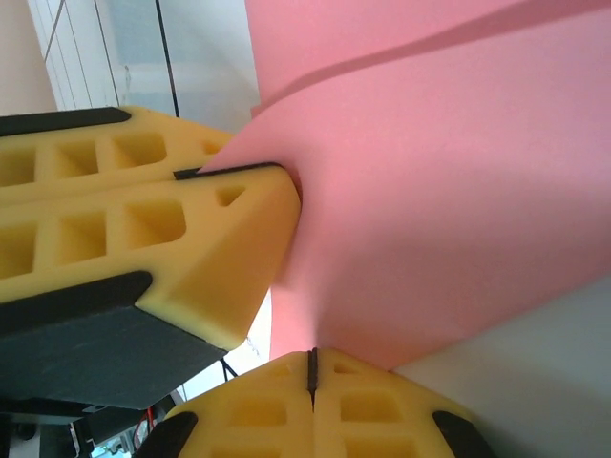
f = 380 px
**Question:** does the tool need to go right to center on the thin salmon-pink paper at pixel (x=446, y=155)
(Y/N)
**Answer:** Y

